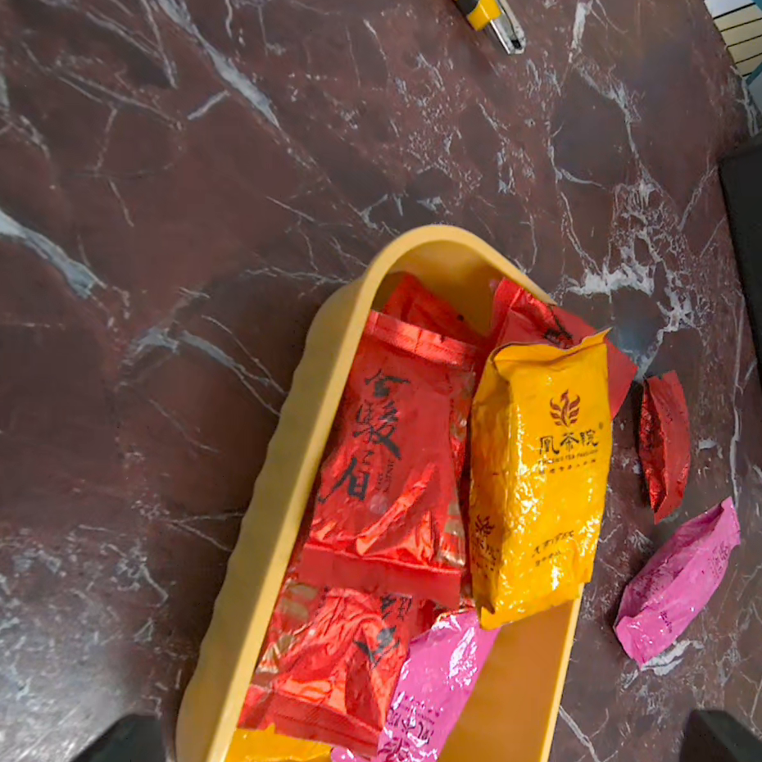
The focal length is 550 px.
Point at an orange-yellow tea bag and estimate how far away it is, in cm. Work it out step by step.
Location: (540, 402)
Endpoints: (538, 611), (542, 344)
Span in pixels = √((542 - 538)² + (611 - 344)²) = 267 px
Physical span ≈ 10.3 cm
Distance from the camera = focal length × physical span / span in pixels = 550 × 10.3 / 267 = 21.2 cm
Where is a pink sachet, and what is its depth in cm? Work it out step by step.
Location: (677, 580)
Endpoints: (622, 646), (737, 516)
Span in pixels = √((737 - 622)² + (646 - 516)²) = 174 px
Physical span ≈ 13.8 cm
Distance from the camera = focal length × physical span / span in pixels = 550 × 13.8 / 174 = 43.6 cm
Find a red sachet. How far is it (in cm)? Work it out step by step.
Location: (665, 416)
Endpoints: (657, 376), (672, 513)
Span in pixels = √((672 - 657)² + (513 - 376)²) = 138 px
Physical span ≈ 10.3 cm
Distance from the camera = focal length × physical span / span in pixels = 550 × 10.3 / 138 = 41.1 cm
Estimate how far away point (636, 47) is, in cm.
42.4
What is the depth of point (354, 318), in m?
0.190
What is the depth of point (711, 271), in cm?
50.4
